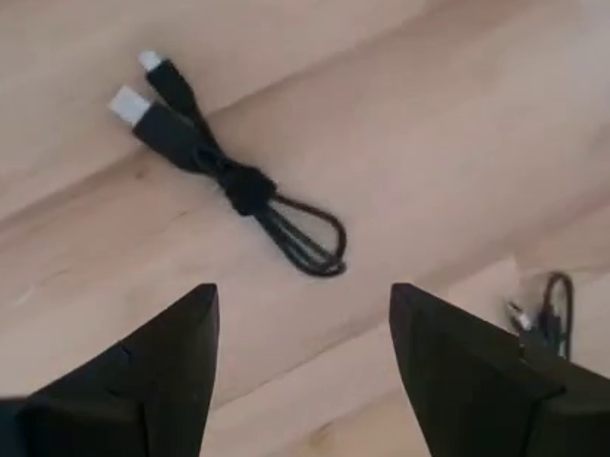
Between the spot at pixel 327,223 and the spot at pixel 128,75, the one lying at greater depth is the spot at pixel 327,223.
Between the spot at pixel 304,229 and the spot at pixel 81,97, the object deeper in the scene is the spot at pixel 304,229.
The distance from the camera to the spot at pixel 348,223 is 0.236 m.
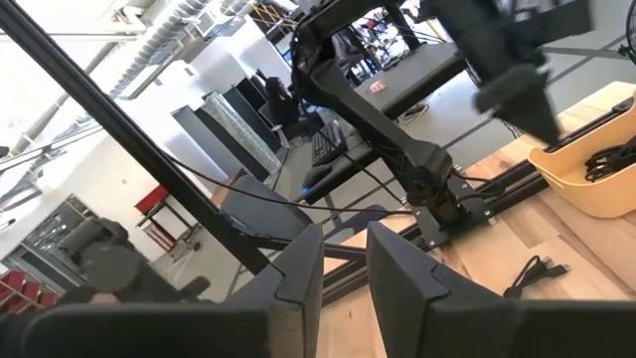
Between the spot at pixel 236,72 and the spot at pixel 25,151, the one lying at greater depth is the spot at pixel 236,72.
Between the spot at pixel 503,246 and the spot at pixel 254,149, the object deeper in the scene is the spot at pixel 254,149.
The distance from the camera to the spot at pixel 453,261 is 0.552 m.
